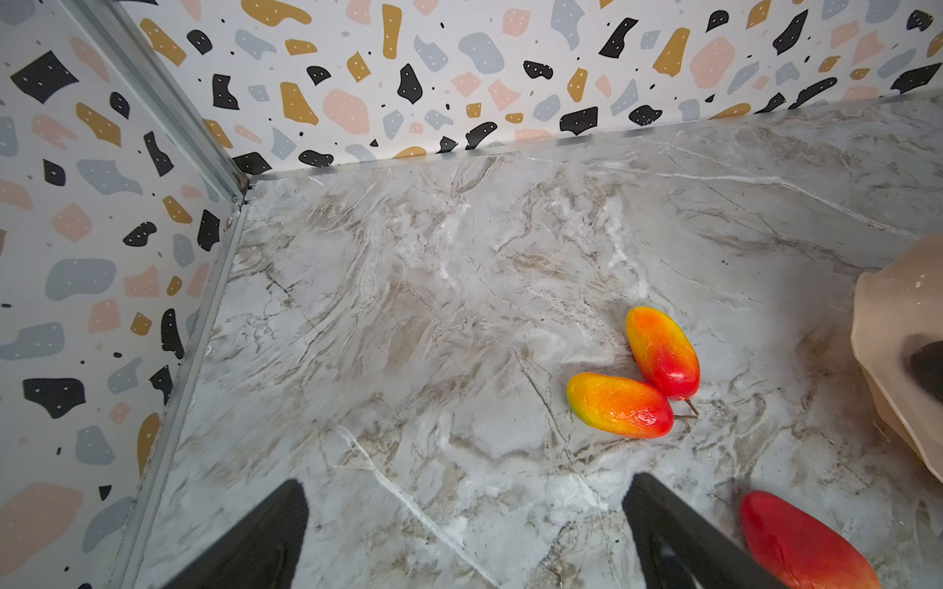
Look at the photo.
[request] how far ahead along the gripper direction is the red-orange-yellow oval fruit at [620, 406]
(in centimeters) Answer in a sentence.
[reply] Counting only the direction the gripper points, the red-orange-yellow oval fruit at [620, 406] is ahead of the jaw tips by 13.7 centimeters.
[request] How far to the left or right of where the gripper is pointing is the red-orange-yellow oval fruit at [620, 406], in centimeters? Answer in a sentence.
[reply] Lining my fingers up with the red-orange-yellow oval fruit at [620, 406] takes a sideways move of 12.5 centimeters right.
